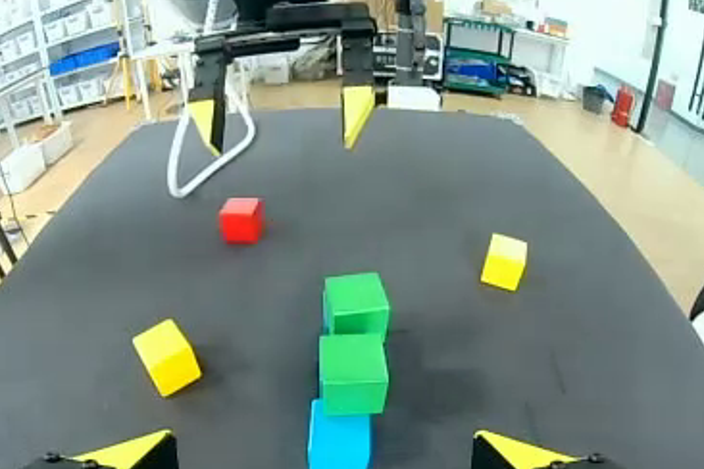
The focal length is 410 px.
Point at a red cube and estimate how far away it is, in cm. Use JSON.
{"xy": [243, 212], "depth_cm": 33.8}
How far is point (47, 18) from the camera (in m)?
2.763
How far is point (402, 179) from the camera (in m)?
0.444
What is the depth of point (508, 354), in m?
0.262
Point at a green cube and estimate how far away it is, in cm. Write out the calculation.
Pixel: (351, 358)
Edge pixels: (353, 335), (353, 414)
Size in pixels = 414 - 335 = 79 px
Real size ≈ 3.8 cm
Depth = focal length × real size / size in pixels = 410 × 3.8 / 79 = 19.7 cm
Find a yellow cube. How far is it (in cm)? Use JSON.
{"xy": [162, 346], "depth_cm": 22.6}
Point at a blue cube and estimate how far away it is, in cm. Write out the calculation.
Pixel: (337, 452)
Edge pixels: (308, 437), (370, 437)
Size in pixels = 370 - 308 = 62 px
Real size ≈ 3.0 cm
Depth = focal length × real size / size in pixels = 410 × 3.0 / 62 = 19.8 cm
